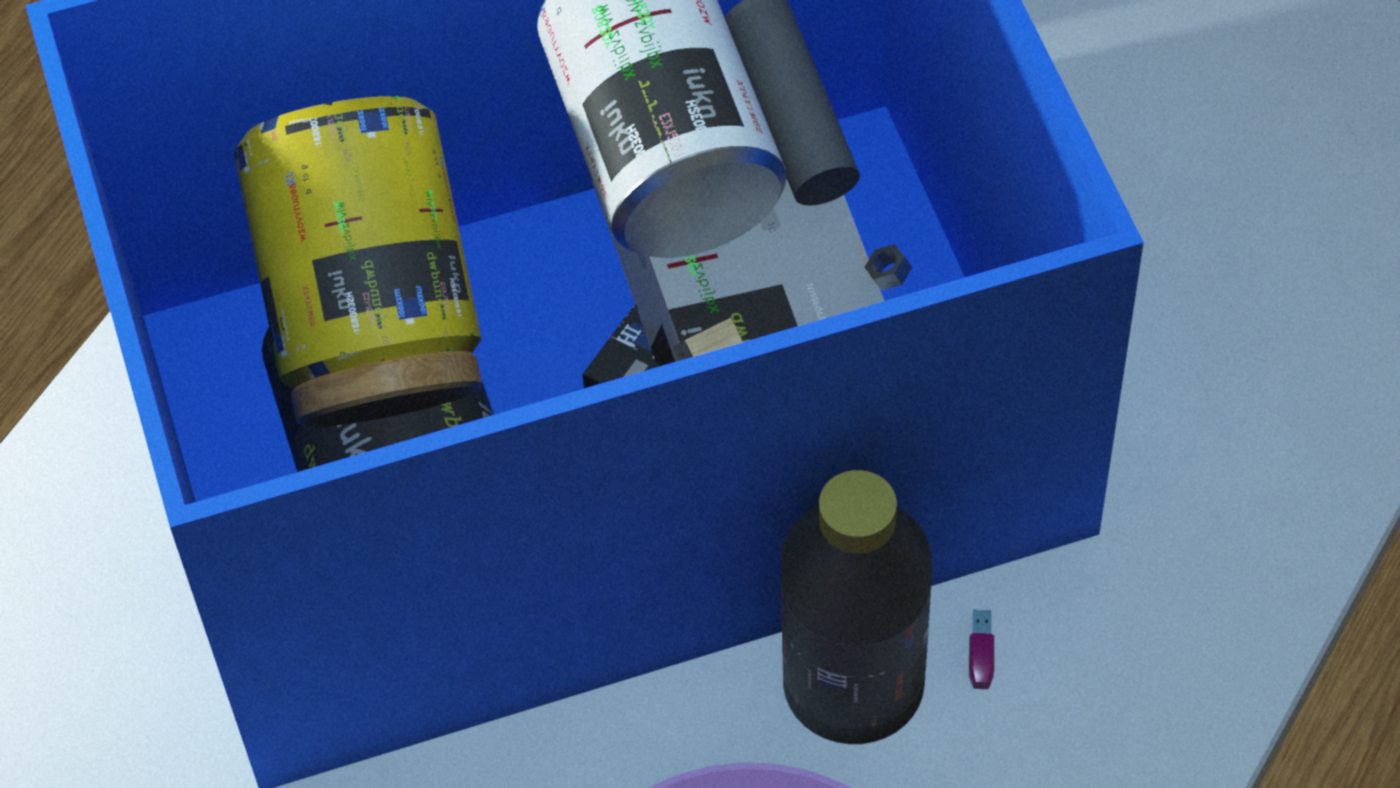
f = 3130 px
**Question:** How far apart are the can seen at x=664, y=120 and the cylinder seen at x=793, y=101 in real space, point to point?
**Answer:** 0.3 feet

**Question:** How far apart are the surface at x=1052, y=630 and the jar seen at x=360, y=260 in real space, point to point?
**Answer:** 1.1 feet

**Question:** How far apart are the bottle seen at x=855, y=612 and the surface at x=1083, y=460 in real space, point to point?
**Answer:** 0.5 feet

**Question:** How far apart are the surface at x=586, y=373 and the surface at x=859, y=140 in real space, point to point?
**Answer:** 0.8 feet

